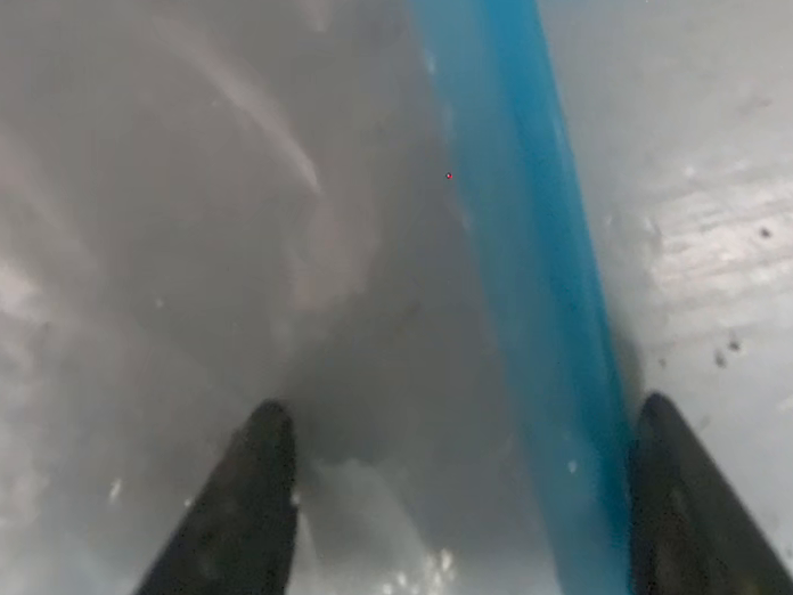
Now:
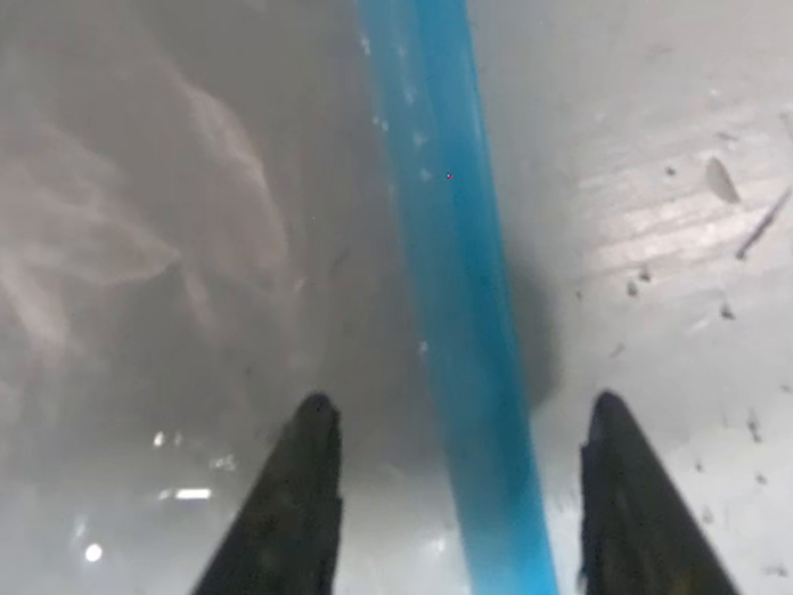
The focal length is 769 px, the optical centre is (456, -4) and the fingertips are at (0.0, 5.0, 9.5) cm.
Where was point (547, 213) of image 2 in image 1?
[629, 273]
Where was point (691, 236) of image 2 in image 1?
[786, 303]
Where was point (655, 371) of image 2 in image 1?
[744, 445]
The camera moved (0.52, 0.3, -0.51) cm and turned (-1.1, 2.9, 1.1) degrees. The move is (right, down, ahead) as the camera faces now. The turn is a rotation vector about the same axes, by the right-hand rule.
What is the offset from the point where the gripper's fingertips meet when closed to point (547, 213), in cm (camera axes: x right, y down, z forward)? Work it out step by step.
In image 1: (629, 273)
Lens distortion: small
With the camera's turn undone = (629, 273) rotated by (1.1, -2.9, -1.1) degrees = (593, 251)
Parallax in x = 593 - 547 = 46 px
Pixels from centre = 593 - 456 = 137 px
Depth = (focal length * move right - pixels from centre * move ahead) / parallax = (769 * 0.52 - 137 * (-0.51)) / 46 = (399.88 - (-69.87)) / 46 = 469.75 / 46 = 10.2 cm
Right of the camera ≈ 1.2 cm
Down from the camera ≈ 2.7 cm
Offset = (right, down, depth) - fingertips = (1.2, 2.7, 10.2) - (0.0, 5.0, 9.5) = (1.2, -2.3, 0.7) cm
If I closed now, would that point be between the fingertips? no
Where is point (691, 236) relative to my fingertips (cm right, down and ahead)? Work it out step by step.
In image 1: (786, 303)
Lens distortion: small
With the camera's turn undone = (786, 303) rotated by (1.1, -2.9, -1.1) degrees = (744, 274)
Parallax in x = 744 - 691 = 53 px
Pixels from centre = 744 - 456 = 288 px
Depth = (focal length * move right - pixels from centre * move ahead) / parallax = (769 * 0.52 - 288 * (-0.51)) / 53 = (399.88 - (-146.88)) / 53 = 546.76 / 53 = 10.3 cm
Right of the camera ≈ 3.1 cm
Down from the camera ≈ 3.0 cm
Offset = (right, down, depth) - fingertips = (3.1, 3.0, 10.3) - (0.0, 5.0, 9.5) = (3.1, -2.0, 0.8) cm
If I closed now, would that point be between the fingertips? no
